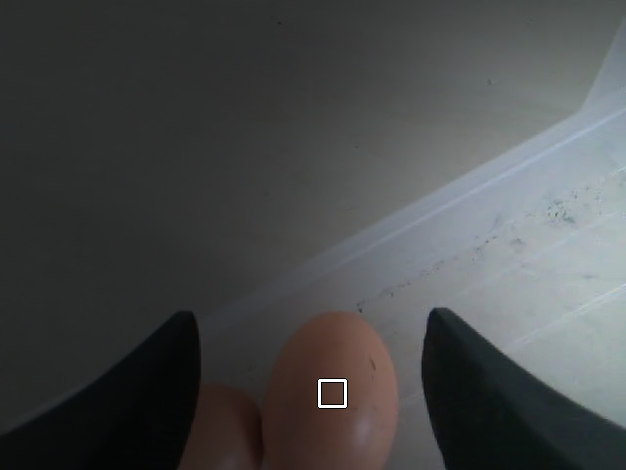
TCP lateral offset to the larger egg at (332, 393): 0.7 cm right
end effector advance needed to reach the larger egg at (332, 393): 1.1 cm
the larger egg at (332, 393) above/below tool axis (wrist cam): 2.5 cm down
